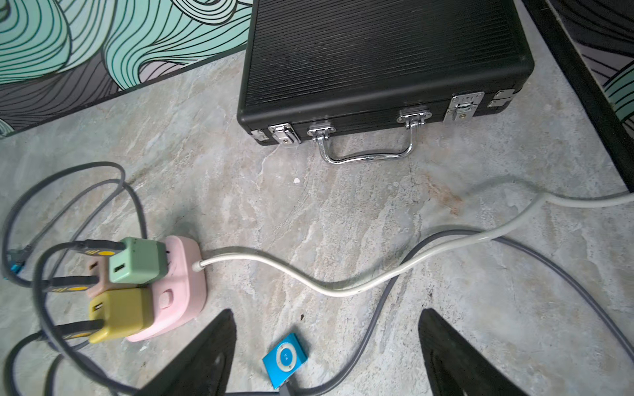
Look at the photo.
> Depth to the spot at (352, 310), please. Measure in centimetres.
Roughly 23.3 cm from the viewpoint.
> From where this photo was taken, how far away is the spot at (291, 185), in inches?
11.6 in.
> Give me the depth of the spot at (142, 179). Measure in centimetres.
It's roughly 36.3 cm from the lens.
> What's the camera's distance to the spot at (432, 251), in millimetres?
I'd estimate 224 mm.
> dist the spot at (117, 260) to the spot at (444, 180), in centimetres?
Close to 35.4 cm.
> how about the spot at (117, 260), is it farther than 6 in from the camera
Yep.
